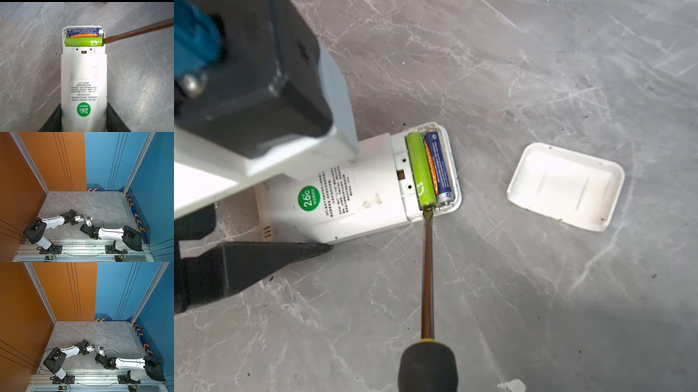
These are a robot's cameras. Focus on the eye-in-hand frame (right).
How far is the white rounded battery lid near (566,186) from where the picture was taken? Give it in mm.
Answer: About 176 mm.
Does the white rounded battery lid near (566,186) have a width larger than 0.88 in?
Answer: Yes.
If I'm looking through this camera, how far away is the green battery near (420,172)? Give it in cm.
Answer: About 19 cm.
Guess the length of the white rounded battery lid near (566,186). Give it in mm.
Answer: About 57 mm.
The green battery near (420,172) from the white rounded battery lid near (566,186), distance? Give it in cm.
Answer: About 8 cm.
